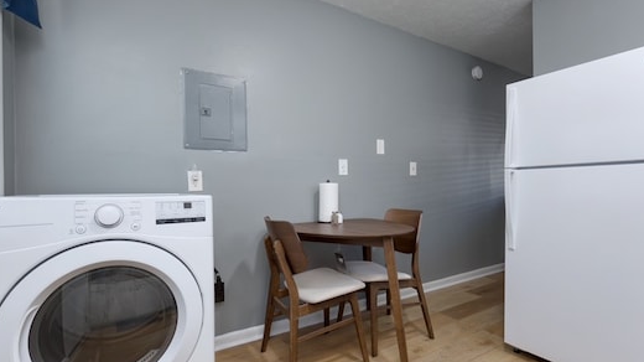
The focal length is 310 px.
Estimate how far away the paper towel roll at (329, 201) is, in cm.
203.3
